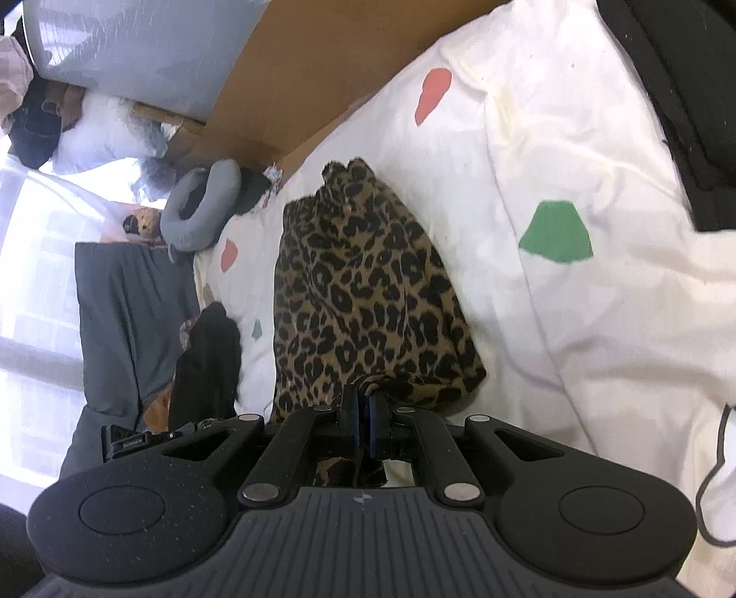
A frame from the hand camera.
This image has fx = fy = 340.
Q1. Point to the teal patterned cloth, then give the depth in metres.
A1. I can't answer that: there isn't a teal patterned cloth in the photo.

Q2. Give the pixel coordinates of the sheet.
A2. 575,321

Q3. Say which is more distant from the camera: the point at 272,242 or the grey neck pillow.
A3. Farther: the grey neck pillow

